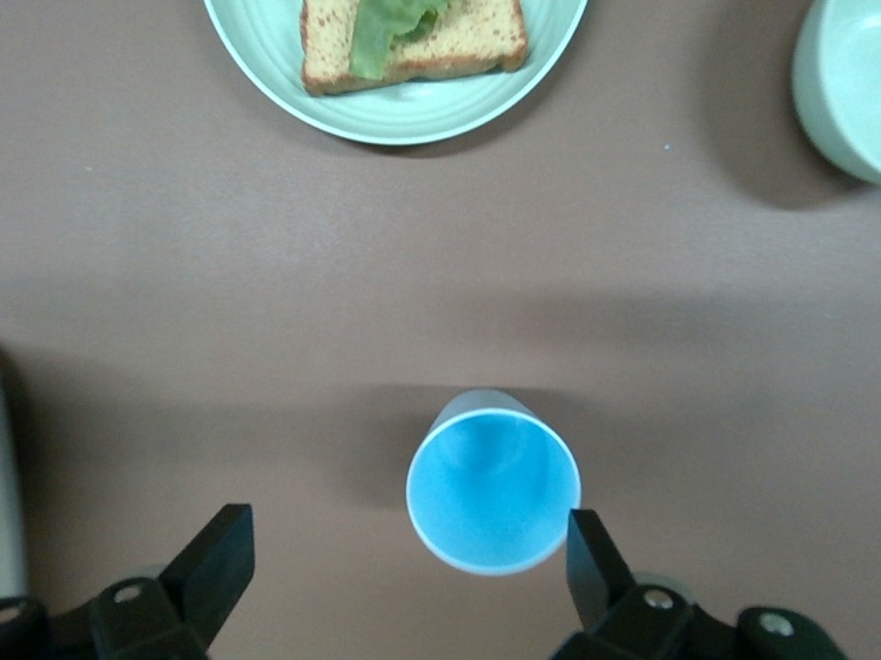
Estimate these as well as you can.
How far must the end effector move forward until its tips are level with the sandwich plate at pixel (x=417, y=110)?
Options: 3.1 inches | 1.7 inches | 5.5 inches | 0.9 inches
5.5 inches
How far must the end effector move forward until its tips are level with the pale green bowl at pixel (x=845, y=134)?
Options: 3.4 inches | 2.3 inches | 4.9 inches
3.4 inches
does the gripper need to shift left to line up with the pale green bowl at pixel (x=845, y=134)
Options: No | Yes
No
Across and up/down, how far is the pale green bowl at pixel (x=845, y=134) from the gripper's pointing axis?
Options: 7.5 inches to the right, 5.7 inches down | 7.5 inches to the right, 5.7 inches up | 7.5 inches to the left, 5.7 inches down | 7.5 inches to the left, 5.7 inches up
7.5 inches to the right, 5.7 inches up
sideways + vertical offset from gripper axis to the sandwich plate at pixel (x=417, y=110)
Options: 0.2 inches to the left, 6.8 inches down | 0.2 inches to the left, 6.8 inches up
0.2 inches to the left, 6.8 inches up
